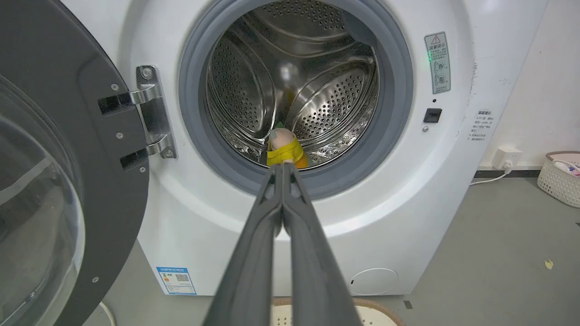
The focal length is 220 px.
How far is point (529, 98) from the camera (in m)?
0.824
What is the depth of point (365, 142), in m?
0.395
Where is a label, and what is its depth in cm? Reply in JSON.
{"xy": [436, 40], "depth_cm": 28.0}
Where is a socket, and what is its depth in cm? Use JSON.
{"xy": [506, 153], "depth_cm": 91.9}
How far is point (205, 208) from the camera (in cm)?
41.1
